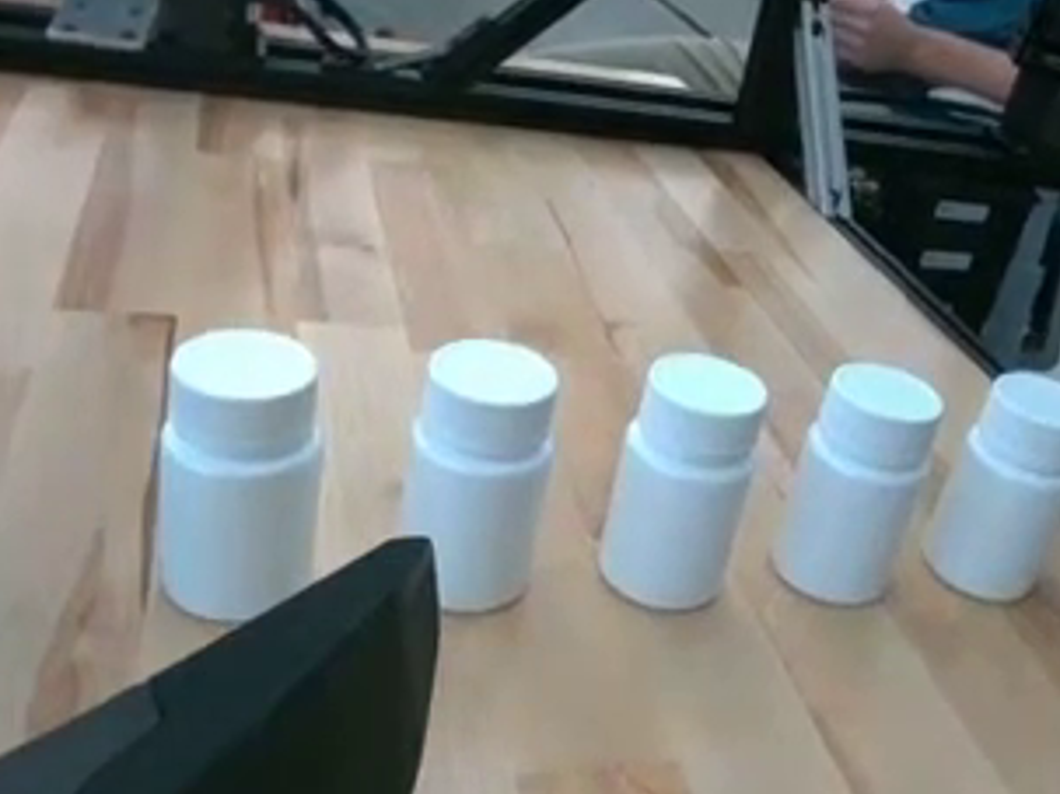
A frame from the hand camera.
gripper aperture needed for the round cap at column 246, row 369? (in millimetres) A rough figure will do.
Answer: 35
How far back from the lens is the round cap at column 246, row 369? (in millimetres) A rough figure will do.
Answer: 282
